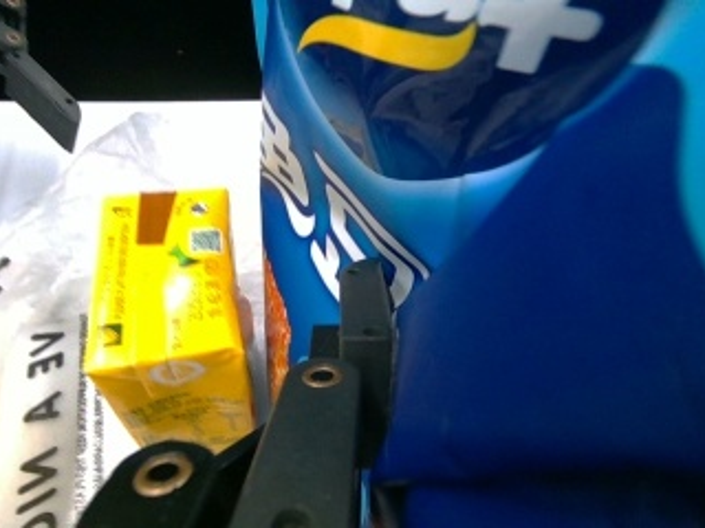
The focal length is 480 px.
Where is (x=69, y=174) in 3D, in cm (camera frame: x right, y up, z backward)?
(-14.2, 4.5, -24.0)

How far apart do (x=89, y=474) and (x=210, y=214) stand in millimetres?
131

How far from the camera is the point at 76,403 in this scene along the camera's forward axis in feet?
0.711

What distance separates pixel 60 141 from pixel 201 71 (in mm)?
1018

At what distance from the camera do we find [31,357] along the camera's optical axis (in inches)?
8.93

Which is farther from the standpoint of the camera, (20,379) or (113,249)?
(20,379)

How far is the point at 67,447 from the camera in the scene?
20.5 centimetres

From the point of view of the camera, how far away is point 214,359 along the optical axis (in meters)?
0.132

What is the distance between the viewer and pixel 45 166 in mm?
302

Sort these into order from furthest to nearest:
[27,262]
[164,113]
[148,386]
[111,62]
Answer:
[111,62], [164,113], [27,262], [148,386]

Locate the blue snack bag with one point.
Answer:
(551, 273)

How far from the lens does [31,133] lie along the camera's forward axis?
0.317 m

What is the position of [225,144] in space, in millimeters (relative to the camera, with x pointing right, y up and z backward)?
(-88, 83, -332)

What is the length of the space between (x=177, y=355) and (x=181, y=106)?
0.276 metres

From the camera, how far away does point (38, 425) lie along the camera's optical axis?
0.685 ft

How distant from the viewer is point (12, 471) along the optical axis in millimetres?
197

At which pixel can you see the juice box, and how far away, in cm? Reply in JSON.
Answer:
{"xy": [170, 320], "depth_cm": 13.1}

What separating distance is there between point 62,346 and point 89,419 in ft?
0.139

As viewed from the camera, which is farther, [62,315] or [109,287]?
[62,315]
